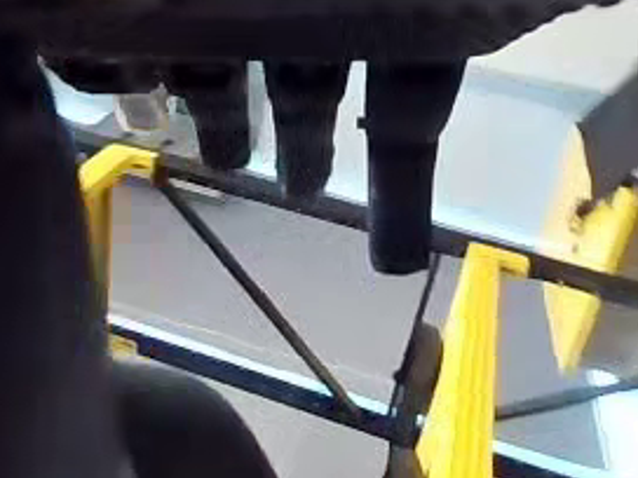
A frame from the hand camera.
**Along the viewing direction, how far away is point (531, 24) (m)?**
0.077 metres

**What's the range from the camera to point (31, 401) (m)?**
0.054 metres

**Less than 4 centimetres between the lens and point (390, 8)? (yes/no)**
no

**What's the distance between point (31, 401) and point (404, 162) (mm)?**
103 millimetres

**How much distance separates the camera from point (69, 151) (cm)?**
6.0 centimetres

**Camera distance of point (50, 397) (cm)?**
5.5 centimetres

